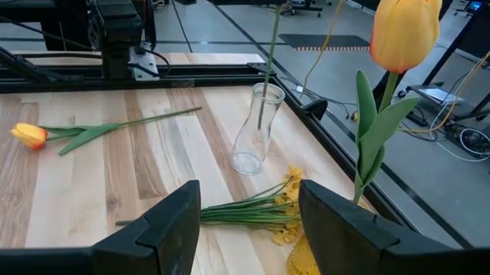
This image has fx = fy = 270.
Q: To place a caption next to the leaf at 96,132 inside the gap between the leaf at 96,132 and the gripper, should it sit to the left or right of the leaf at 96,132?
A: right
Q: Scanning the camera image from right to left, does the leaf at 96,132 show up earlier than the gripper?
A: no
